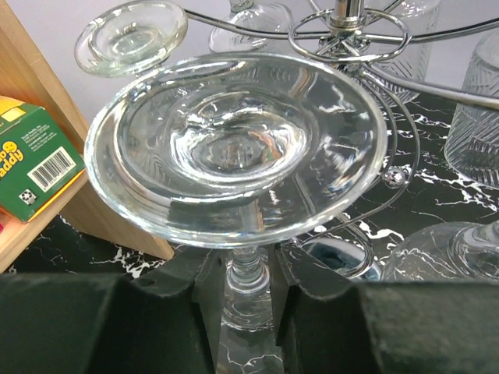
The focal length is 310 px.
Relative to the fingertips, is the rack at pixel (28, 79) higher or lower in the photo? In the photo, the rack at pixel (28, 79) appears higher than the fingertips.
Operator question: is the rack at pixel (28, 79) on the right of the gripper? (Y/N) N
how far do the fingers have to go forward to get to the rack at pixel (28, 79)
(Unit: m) The rack at pixel (28, 79) is 0.141 meters ahead.
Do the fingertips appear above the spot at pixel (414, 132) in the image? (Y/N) N.
